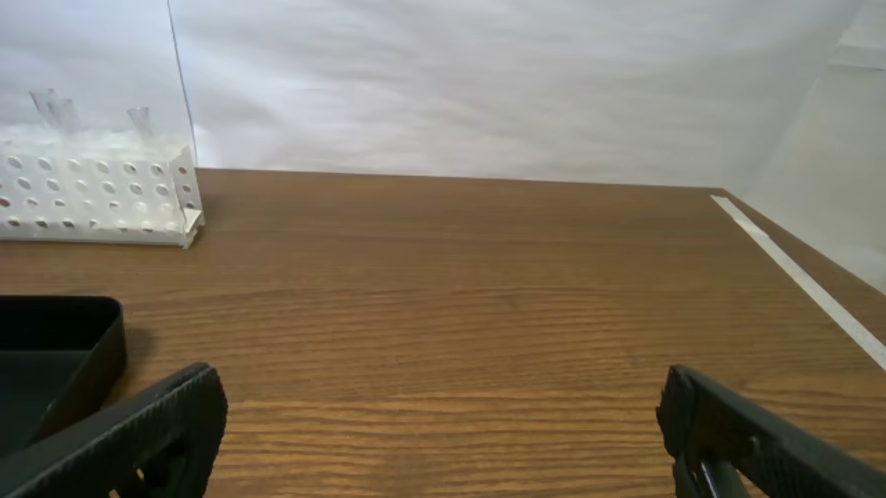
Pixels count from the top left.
To line up with the tray near [62, 343], the gripper must shift left.
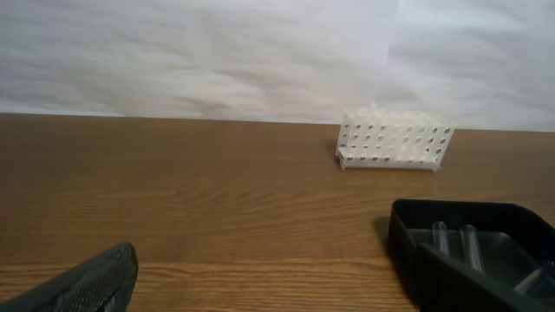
To line up with the white rack near [388, 139], the gripper must shift right.
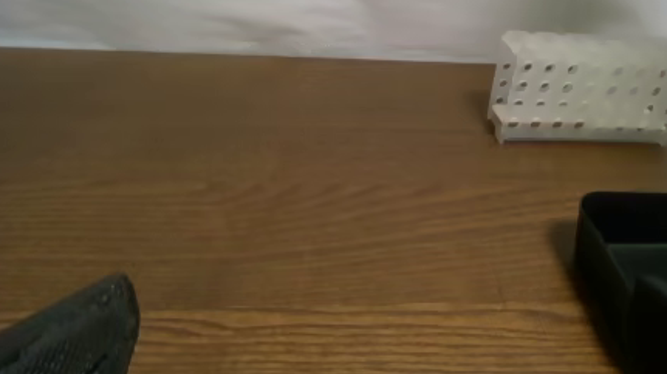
To line up with the white rack near [582, 87], the gripper must shift right.
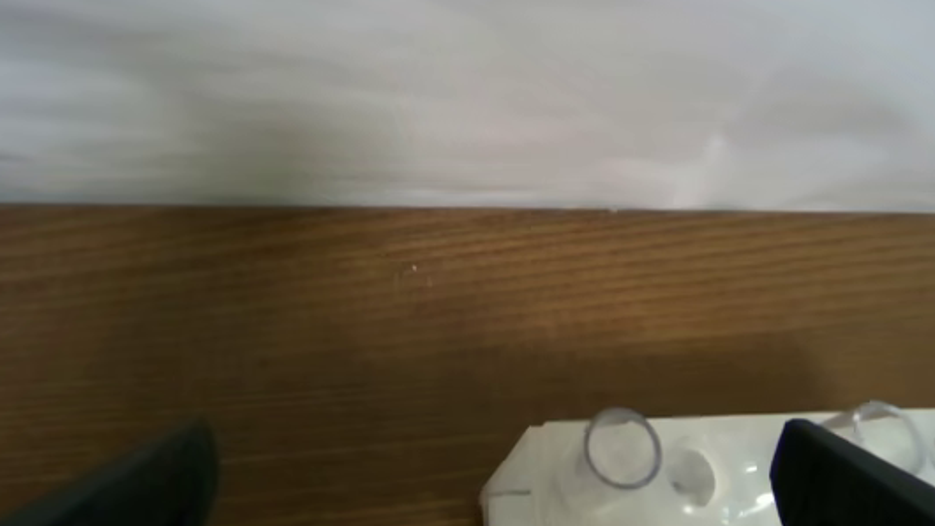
To line up with the test tube near [877, 426], the gripper must shift right.
